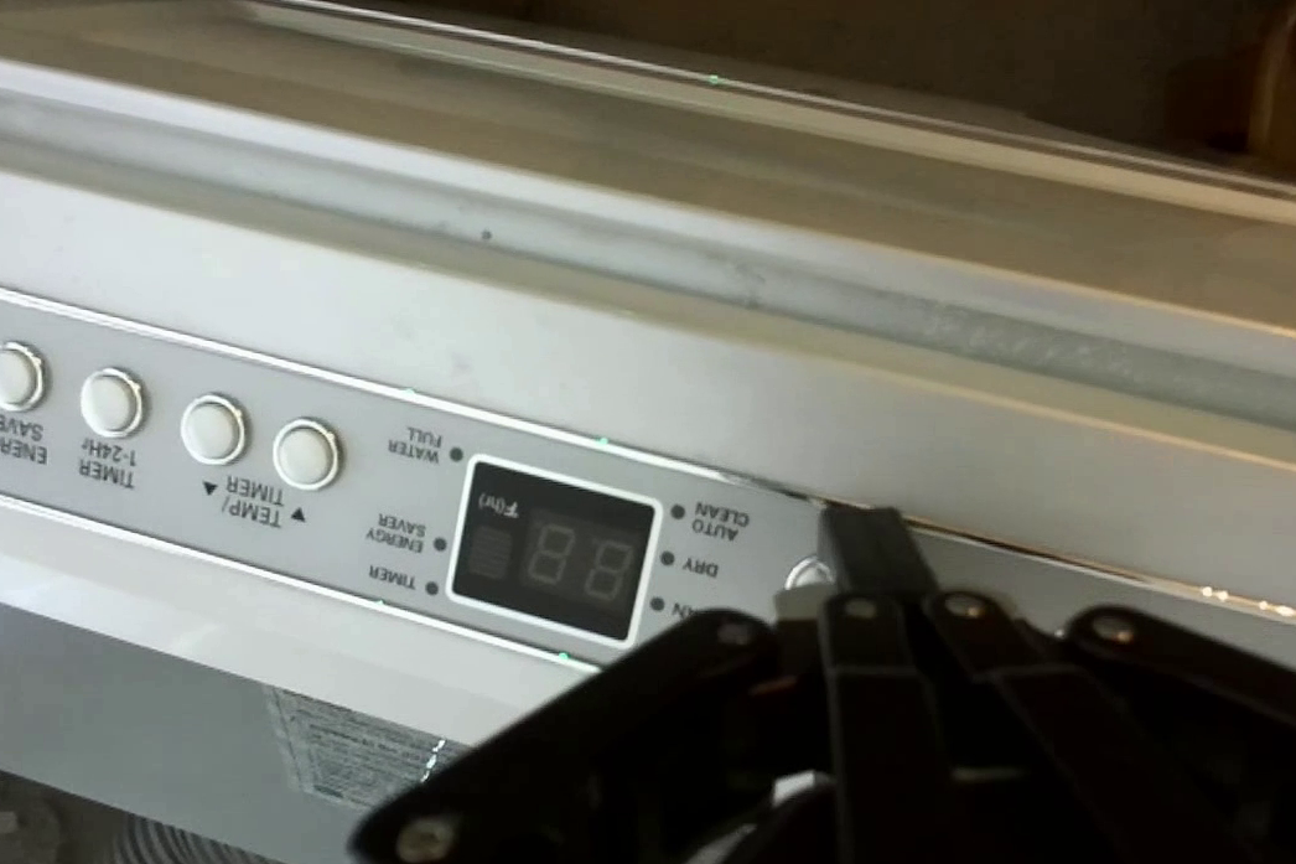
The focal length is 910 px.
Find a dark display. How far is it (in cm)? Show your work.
Pixel: (551, 555)
Endpoints: (464, 527), (641, 574)
Size in the image = √((641 − 464)² + (574 − 527)²) = 183 px
Physical size ≈ 4.0 cm
Distance from the camera = focal length × physical size ÷ size in the image = 910 × 4.0 ÷ 183 = 19.9 cm
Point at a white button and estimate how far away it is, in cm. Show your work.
Pixel: (11, 367)
Endpoints: (13, 342), (13, 409)
Size in the image = 409 − 342 = 67 px
Physical size ≈ 1.5 cm
Distance from the camera = focal length × physical size ÷ size in the image = 910 × 1.5 ÷ 67 = 20.4 cm
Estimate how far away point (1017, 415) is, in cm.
17.4
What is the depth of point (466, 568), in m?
0.195
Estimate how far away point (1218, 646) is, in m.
0.117
